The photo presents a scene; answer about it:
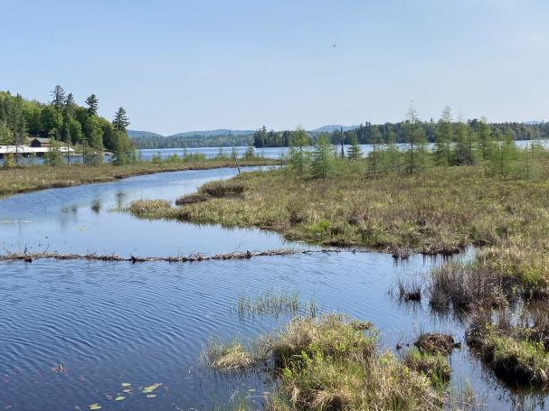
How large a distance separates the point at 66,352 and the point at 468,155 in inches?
2820

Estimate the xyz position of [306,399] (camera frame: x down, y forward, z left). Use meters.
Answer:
(3.84, 10.91, -0.61)

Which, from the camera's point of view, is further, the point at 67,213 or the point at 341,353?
the point at 67,213

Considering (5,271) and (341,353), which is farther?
(5,271)

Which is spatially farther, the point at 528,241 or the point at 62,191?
the point at 62,191

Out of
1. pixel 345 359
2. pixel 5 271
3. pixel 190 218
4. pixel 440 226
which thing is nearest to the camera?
pixel 345 359

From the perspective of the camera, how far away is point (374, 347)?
13367mm

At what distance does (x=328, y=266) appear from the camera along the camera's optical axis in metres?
24.1

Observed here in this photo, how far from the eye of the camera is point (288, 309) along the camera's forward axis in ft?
57.5

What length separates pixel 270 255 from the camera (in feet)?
86.8

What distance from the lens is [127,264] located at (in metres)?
24.8

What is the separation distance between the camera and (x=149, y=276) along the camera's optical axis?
2233 centimetres

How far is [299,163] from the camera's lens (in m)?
73.7

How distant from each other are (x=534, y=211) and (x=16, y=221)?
3471 centimetres

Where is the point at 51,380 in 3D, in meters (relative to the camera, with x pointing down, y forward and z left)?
(3.98, 12.19, 5.07)

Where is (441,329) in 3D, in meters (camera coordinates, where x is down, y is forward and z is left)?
(3.51, 15.83, -4.73)

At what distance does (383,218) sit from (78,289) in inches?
750

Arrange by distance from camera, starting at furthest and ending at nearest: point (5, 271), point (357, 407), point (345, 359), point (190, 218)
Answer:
point (190, 218) → point (5, 271) → point (345, 359) → point (357, 407)

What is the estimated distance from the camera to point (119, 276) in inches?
880

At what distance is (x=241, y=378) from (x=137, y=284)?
9816mm

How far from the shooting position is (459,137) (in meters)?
77.0

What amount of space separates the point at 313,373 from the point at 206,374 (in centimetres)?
261

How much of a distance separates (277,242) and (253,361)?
17.1m
